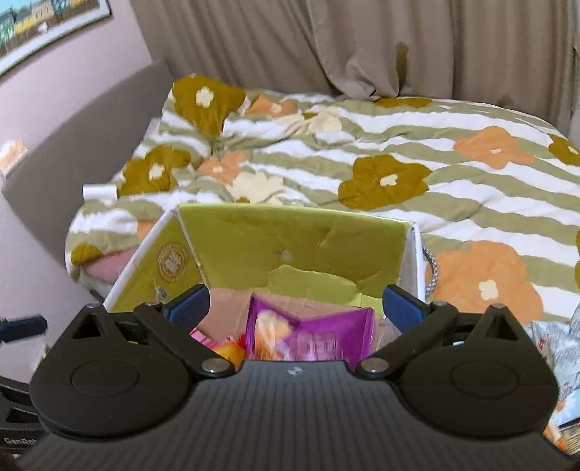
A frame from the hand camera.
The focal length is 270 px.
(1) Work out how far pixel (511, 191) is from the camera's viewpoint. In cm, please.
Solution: approx. 53.9 cm
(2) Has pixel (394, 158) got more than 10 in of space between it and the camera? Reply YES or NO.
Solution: YES
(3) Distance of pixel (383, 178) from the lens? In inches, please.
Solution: approx. 26.9 in
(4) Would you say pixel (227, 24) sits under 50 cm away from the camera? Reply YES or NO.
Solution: NO
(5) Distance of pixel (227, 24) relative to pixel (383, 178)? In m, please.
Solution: approx. 1.036 m
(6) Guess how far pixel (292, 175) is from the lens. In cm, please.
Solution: approx. 76.2 cm
